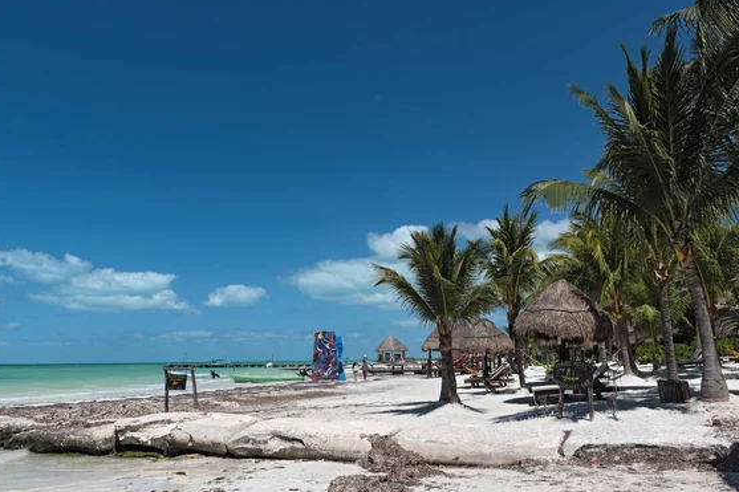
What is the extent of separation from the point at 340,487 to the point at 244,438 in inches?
145

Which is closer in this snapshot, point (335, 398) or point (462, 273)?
point (462, 273)

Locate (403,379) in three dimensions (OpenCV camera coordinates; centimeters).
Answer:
(217, 842, 3584)

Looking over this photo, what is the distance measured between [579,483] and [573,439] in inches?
71.8

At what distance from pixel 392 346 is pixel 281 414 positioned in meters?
28.1

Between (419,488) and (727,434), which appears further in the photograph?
(727,434)

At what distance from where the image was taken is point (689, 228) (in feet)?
35.8

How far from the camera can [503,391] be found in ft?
60.2

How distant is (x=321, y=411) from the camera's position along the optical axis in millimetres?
16336

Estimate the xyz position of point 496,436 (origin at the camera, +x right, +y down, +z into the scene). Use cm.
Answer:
(188, 282, 845)

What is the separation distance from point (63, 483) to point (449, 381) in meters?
8.21

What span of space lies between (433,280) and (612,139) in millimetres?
4649

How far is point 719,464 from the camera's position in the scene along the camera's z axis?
22.2 ft

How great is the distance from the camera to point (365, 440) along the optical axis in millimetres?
8656

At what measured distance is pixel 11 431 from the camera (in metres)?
12.2

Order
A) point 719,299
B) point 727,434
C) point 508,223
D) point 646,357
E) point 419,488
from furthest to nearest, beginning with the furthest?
point 646,357, point 719,299, point 508,223, point 727,434, point 419,488

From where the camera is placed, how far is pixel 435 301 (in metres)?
13.0

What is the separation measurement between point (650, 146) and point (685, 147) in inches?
29.6

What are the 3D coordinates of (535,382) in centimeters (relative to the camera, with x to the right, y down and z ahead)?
(633, 522, 2187)

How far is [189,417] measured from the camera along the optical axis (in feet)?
36.1

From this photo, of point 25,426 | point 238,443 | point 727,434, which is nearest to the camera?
point 727,434

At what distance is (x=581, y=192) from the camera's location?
40.2 feet

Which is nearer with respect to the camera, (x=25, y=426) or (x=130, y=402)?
(x=25, y=426)
